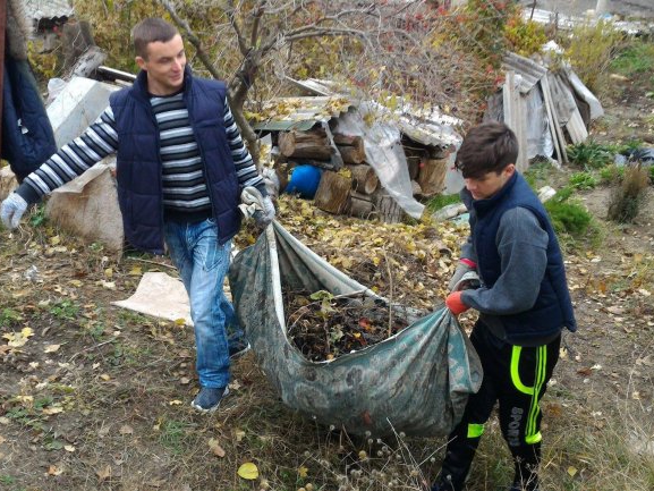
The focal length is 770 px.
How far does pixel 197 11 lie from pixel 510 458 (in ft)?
14.7

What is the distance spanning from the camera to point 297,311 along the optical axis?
3.31m

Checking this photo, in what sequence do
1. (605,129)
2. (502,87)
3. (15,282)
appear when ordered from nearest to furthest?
(15,282), (502,87), (605,129)

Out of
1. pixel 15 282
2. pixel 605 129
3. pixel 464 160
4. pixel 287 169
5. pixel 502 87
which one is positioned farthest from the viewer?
pixel 605 129

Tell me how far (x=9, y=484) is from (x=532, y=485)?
2.04 metres

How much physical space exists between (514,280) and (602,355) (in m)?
2.42

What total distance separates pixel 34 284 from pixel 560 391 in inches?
120

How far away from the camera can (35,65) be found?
8130 millimetres

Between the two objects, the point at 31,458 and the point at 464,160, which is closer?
the point at 464,160

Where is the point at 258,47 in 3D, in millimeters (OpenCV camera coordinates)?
(-419, -1220, 4706)

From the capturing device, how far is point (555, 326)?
2.70 m

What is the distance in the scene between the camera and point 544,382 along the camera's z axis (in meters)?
2.84

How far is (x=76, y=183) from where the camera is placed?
506 centimetres

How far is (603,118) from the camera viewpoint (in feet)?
37.2

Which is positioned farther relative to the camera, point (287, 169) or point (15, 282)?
point (287, 169)

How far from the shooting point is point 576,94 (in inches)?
412

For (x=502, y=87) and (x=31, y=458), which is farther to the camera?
(x=502, y=87)

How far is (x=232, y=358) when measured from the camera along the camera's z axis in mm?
3803

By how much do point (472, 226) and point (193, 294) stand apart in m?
1.23

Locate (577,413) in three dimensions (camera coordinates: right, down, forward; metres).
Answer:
(1.24, 0.83, 3.86)

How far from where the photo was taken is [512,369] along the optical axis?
9.14 feet

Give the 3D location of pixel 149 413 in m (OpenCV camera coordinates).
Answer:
(-0.81, 0.77, 3.47)

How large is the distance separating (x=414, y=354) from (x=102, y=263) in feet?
9.08
